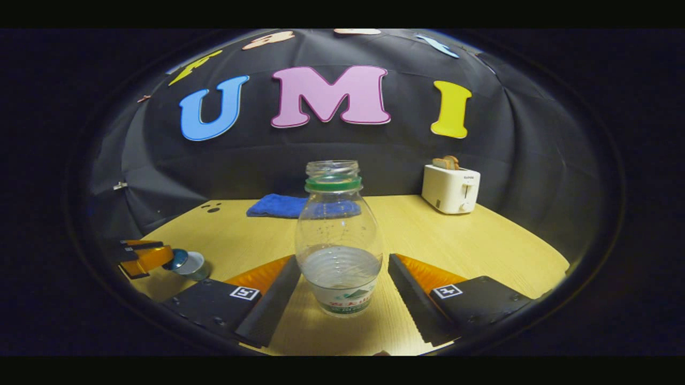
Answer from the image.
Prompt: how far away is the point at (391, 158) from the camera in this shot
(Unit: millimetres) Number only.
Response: 583

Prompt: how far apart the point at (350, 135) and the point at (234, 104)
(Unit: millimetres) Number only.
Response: 454

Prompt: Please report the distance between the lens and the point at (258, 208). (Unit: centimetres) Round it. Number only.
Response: 55

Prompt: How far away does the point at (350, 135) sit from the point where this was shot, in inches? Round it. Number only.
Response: 21

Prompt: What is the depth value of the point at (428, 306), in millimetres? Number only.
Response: 66

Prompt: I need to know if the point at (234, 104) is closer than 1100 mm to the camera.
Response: Yes.

